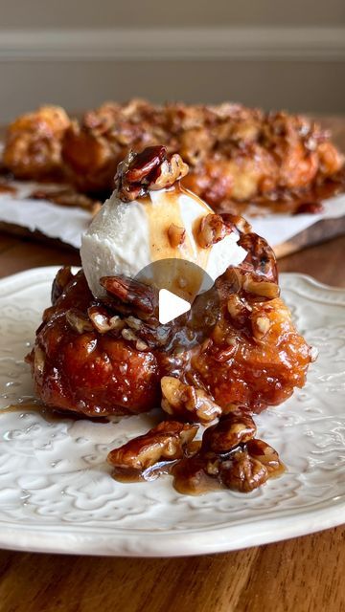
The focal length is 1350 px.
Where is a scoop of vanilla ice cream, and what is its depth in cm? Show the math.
Location: (149, 237)
Edges: (82, 241), (234, 233)
Size in pixels = √((234 - 82)² + (241 - 233)²) = 152 px
True size ≈ 5.0 cm
Depth = focal length × true size / size in pixels = 1350 × 5.0 / 152 = 44.4 cm
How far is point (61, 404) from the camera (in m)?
0.447
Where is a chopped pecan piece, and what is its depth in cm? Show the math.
Location: (154, 447)
Edges: (110, 464), (197, 427)
Size in pixels = √((197 - 110)² + (464 - 427)²) = 95 px
True size ≈ 2.9 cm
Depth = focal length × true size / size in pixels = 1350 × 2.9 / 95 = 41.2 cm
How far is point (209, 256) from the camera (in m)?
0.453
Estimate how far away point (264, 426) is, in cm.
44.8
